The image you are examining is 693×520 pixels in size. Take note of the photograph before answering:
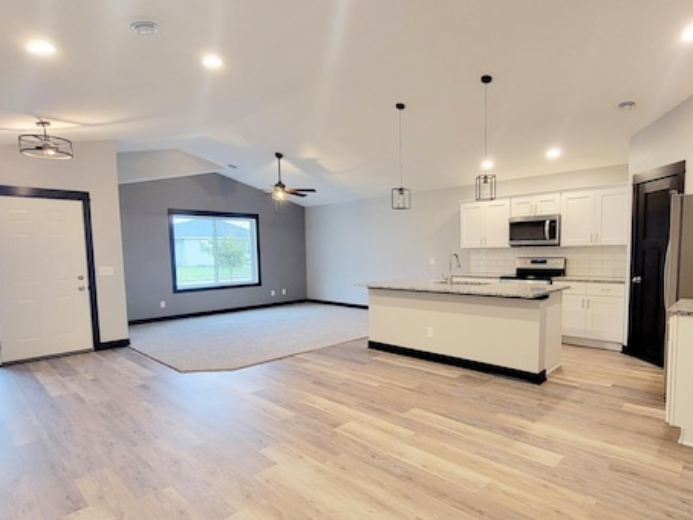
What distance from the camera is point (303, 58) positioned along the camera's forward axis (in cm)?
365

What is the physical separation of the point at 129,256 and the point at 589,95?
778 centimetres

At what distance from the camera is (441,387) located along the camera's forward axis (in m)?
3.71

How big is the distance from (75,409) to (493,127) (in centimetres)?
521

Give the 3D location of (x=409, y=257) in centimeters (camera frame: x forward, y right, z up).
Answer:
(819, 133, 3)

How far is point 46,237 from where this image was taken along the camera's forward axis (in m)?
5.66

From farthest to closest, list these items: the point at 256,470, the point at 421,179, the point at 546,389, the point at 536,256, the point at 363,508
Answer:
the point at 421,179, the point at 536,256, the point at 546,389, the point at 256,470, the point at 363,508

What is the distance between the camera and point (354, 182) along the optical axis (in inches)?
315

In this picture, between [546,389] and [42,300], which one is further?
[42,300]

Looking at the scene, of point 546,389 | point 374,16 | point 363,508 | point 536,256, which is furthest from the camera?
point 536,256

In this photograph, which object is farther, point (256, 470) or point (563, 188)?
point (563, 188)

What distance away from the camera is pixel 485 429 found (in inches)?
110

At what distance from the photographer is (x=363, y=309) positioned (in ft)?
29.5

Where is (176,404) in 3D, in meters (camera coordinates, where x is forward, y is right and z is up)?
(3.70, -1.45, -1.28)

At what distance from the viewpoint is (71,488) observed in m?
2.46

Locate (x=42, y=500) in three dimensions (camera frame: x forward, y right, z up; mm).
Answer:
(2362, -1627, -1320)

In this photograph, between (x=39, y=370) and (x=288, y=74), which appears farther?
(x=39, y=370)

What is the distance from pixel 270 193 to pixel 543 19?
7.53 m

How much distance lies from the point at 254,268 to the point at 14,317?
4781 millimetres

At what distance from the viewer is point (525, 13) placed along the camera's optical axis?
2.91 metres

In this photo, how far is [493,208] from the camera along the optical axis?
615 cm

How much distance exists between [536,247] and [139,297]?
23.4ft

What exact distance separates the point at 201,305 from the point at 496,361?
263 inches
